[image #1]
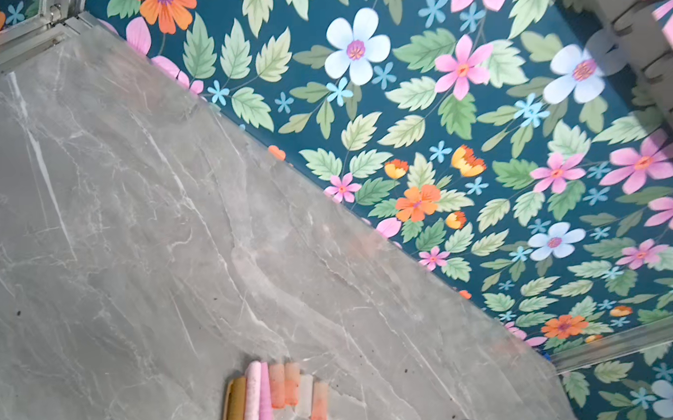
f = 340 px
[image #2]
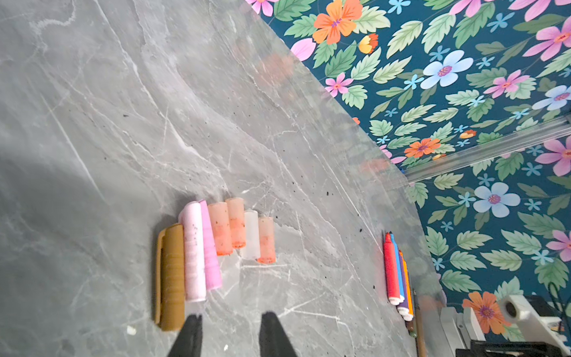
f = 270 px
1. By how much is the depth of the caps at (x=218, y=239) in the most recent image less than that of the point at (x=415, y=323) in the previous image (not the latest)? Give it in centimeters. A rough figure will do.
36 cm
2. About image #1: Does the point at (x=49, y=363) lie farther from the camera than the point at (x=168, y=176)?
no
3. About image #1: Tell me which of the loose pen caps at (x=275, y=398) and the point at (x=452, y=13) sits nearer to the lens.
the loose pen caps at (x=275, y=398)
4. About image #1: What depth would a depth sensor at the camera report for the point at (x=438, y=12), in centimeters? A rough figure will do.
48 cm
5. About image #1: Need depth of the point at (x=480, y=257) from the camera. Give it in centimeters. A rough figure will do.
72 cm
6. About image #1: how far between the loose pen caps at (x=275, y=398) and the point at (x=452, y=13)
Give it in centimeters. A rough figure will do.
48 cm
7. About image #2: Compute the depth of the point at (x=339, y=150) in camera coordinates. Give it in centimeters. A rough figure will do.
50 cm
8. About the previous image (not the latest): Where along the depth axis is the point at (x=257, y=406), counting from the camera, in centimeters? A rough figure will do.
27 cm
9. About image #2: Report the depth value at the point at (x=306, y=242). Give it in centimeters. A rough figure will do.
31 cm
